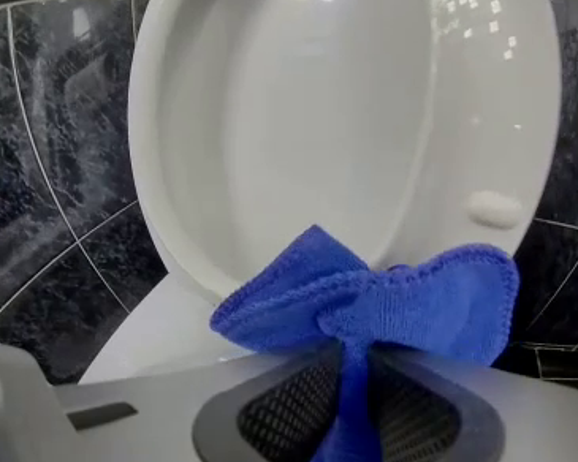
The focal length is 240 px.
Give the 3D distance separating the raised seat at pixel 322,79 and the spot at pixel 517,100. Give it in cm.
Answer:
Straight line: 13.0 cm.
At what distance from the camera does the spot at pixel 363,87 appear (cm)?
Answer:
About 14.0 cm from the camera.
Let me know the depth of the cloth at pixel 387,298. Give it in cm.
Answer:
The depth is 9.3 cm.
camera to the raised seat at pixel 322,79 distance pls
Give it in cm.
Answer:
The raised seat at pixel 322,79 sits about 15.3 cm away.
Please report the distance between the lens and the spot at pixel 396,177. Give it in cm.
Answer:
Around 14.6 cm.
